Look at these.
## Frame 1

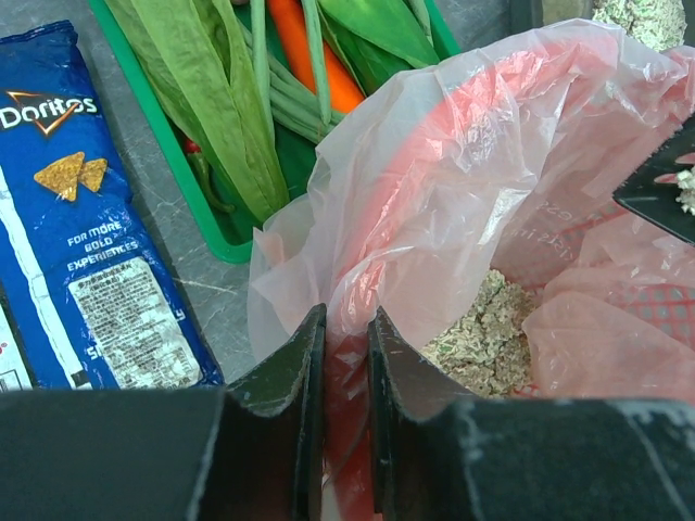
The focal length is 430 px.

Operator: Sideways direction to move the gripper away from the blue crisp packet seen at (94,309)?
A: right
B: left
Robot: A
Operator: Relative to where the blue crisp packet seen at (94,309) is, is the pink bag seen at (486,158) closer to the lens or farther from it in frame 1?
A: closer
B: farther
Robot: A
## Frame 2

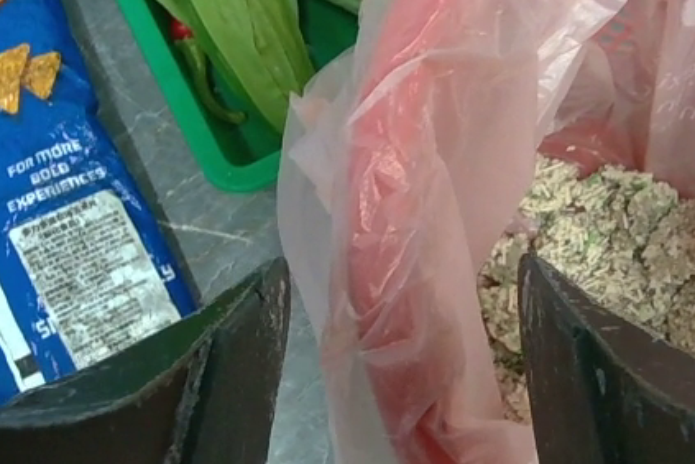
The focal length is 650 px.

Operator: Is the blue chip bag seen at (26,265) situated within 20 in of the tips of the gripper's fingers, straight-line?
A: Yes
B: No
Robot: A
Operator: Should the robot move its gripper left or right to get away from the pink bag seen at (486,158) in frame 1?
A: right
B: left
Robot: B
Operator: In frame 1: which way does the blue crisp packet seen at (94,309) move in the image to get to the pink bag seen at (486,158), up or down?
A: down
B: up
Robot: B
